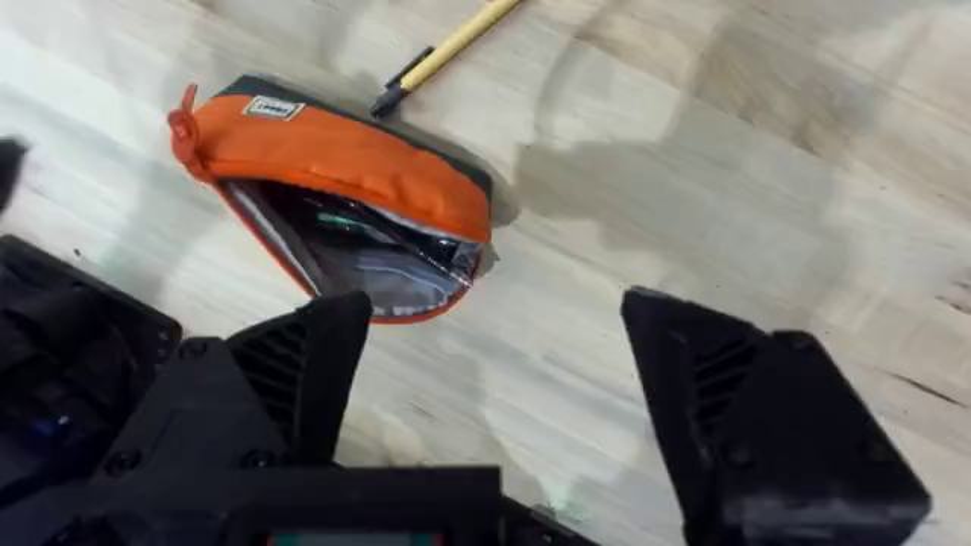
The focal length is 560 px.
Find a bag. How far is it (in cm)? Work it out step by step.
Pixel: (342, 158)
Opposite edges: (170, 133), (478, 262)
Size in the image = sqrt((478 - 170)**2 + (262 - 133)**2) = 334 px
Physical size ~ 20.8 cm
Depth = focal length * physical size / size in the image = 560 * 20.8 / 334 = 34.9 cm
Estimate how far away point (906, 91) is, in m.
0.318
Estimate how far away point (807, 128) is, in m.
0.338
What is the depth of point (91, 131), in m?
0.469
